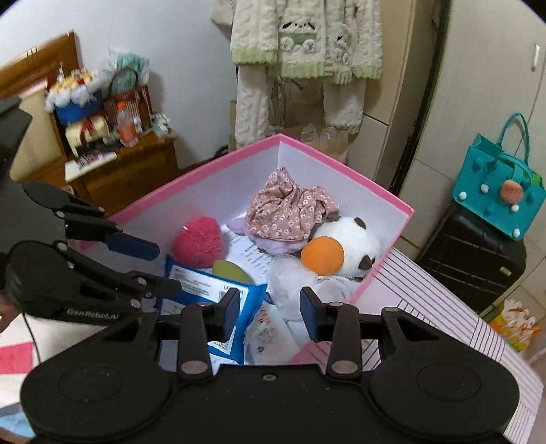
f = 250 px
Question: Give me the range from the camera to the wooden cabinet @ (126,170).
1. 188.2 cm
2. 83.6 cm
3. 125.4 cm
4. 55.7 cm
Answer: 2

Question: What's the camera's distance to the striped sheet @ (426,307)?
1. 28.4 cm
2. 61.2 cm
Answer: 1

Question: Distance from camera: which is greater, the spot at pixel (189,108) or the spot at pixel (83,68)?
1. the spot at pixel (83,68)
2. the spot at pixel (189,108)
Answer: 2

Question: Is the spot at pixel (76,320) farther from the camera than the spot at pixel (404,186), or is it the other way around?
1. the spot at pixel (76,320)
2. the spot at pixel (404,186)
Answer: 2

